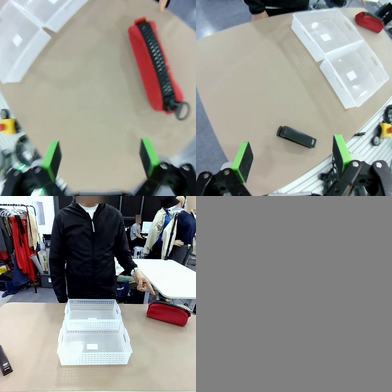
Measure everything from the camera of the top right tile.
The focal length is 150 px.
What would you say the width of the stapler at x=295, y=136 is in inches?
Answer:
1.4 in.
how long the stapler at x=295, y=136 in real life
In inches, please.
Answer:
4.7 in.
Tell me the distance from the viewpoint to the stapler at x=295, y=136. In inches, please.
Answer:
16.2 in.
